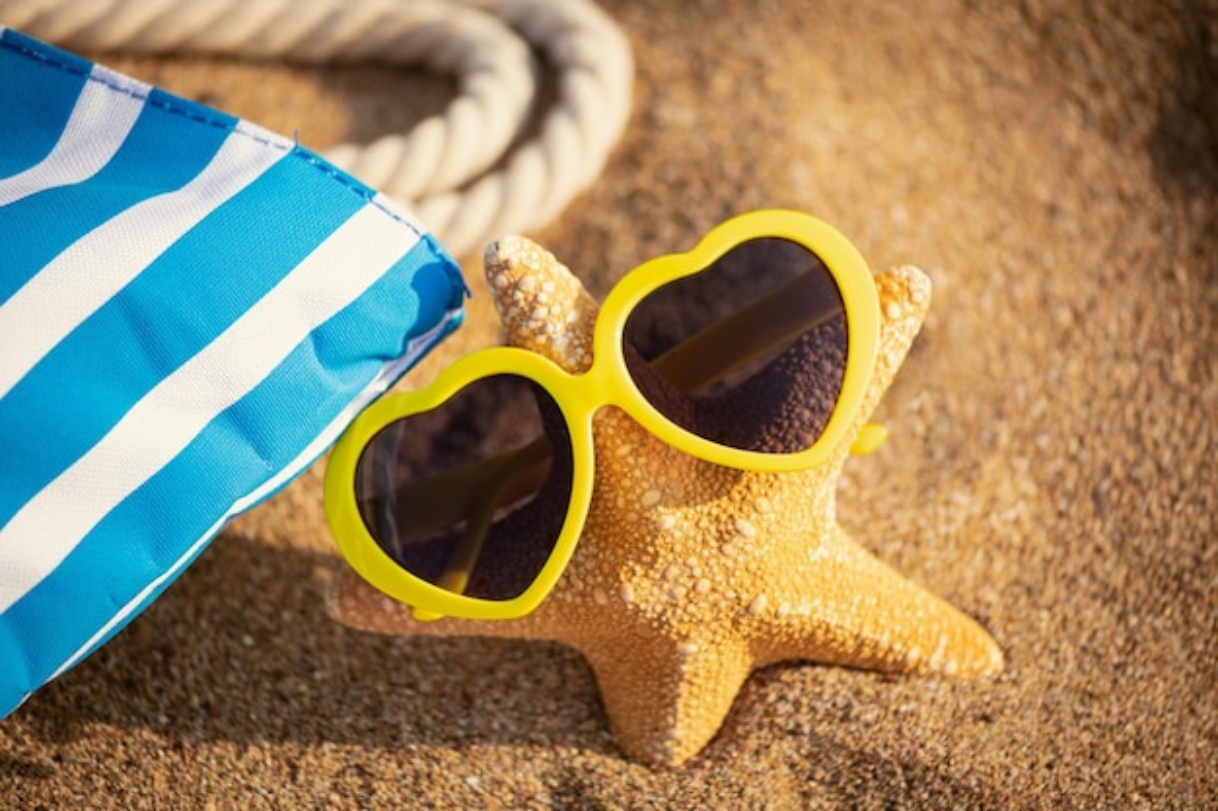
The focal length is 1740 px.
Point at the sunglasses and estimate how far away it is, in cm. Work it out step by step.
Position in the image: (656, 362)
Endpoints: (341, 549), (870, 281)
Size in the image = sqrt((870 - 341)^2 + (549 - 281)^2) = 593 px
True size: about 14.1 cm
Distance from the camera = focal length * true size / size in the image = 1740 * 14.1 / 593 = 41.4 cm
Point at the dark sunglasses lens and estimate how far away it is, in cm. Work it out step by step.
Position in the image: (471, 489)
Endpoints: (399, 563), (553, 401)
Size in the image = sqrt((553 - 399)^2 + (563 - 401)^2) = 224 px
True size: about 5.4 cm
Distance from the camera = focal length * true size / size in the image = 1740 * 5.4 / 224 = 41.9 cm
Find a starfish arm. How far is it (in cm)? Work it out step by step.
Position in the image: (866, 617)
Endpoints: (767, 596), (1001, 652)
Size in the image = sqrt((1001 - 767)^2 + (652 - 596)^2) = 241 px
True size: about 5.9 cm
Distance from the camera = focal length * true size / size in the image = 1740 * 5.9 / 241 = 42.6 cm
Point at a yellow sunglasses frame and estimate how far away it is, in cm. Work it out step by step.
Position in the image: (598, 397)
Endpoints: (337, 545), (866, 265)
Size in the image = sqrt((866 - 337)^2 + (545 - 265)^2) = 599 px
True size: about 13.8 cm
Distance from the camera = focal length * true size / size in the image = 1740 * 13.8 / 599 = 40.1 cm
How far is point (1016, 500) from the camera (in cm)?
48.0
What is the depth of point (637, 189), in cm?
53.1
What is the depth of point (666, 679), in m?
0.424
